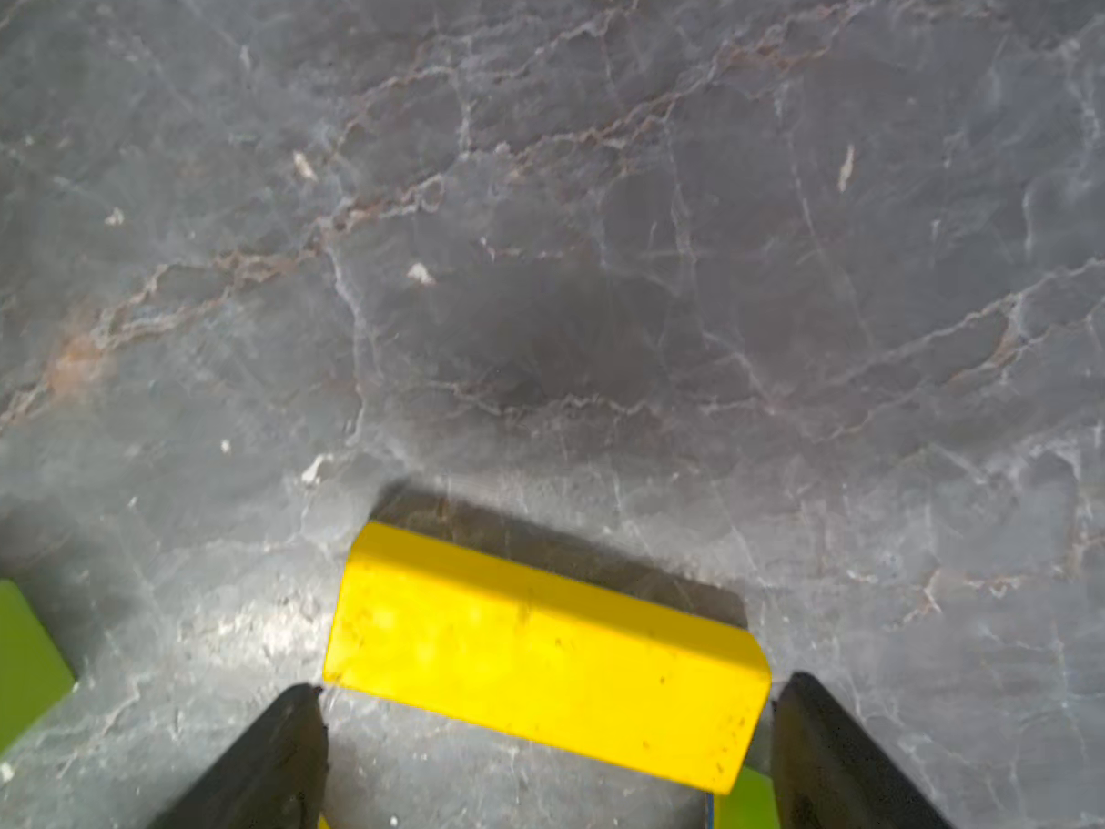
Q1. camera to the yellow bar @ <479, 639> distance pls
a. 67 mm b. 124 mm
A1. b.

Q2. Length of the yellow bar @ <479, 639>?
a. 192 mm b. 130 mm c. 89 mm d. 281 mm
A2. c.

